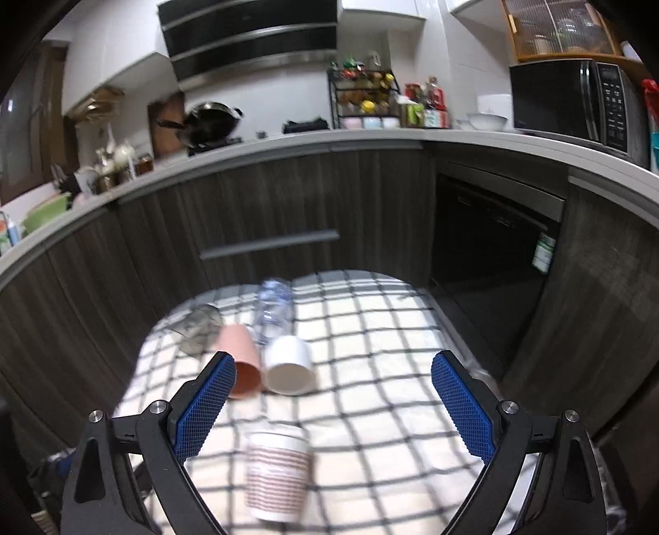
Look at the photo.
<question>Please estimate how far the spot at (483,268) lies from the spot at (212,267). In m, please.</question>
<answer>Around 1.032 meters.</answer>
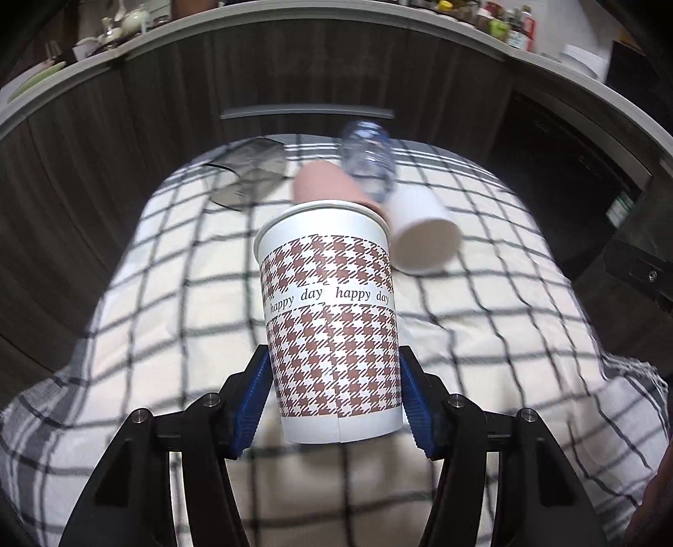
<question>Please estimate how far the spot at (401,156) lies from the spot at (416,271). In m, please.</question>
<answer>Around 0.254 meters.</answer>
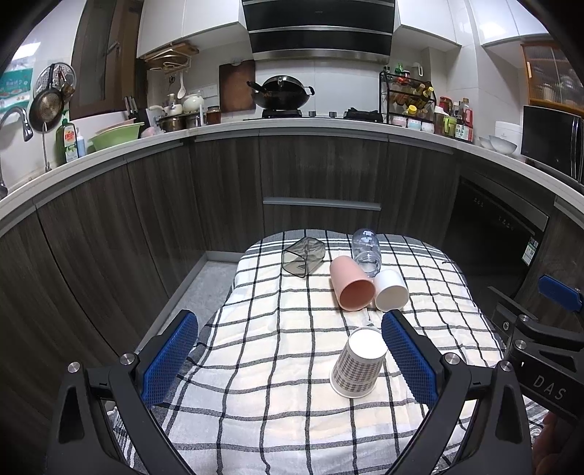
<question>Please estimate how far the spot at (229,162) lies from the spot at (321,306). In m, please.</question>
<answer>Around 0.875 meters.</answer>
